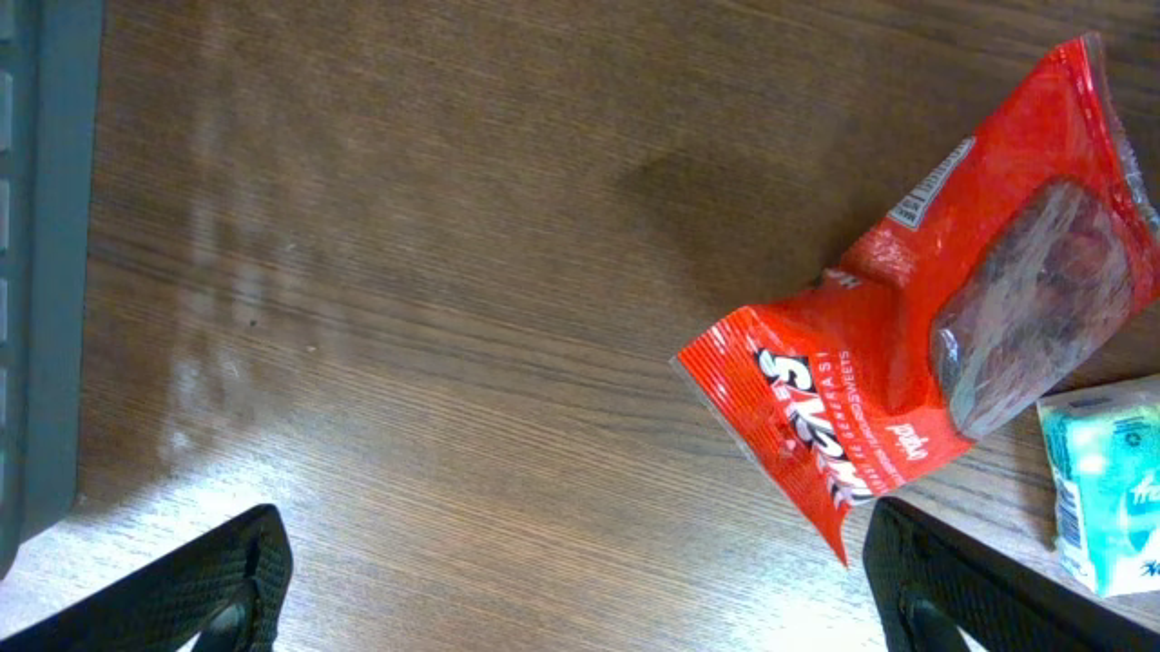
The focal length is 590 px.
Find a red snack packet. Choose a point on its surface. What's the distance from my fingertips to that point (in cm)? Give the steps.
Where the fingertips would meet: pixel (575, 536), depth: about 9.5 cm
Red snack packet: pixel (860, 377), depth: about 18.1 cm
Forward = object depth - fingertip depth = 18.1 - 9.5 = 8.6 cm
Right of the fingertips: about 8.7 cm
Down from the fingertips: about -1.8 cm
Total distance = sqrt(forward^2 + right^2 + down^2) = sqrt(8.6^2 + 8.7^2 + (-1.8)^2) = 12.4 cm
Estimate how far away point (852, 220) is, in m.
0.223
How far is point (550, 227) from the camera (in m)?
0.237
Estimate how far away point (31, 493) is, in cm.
26.2
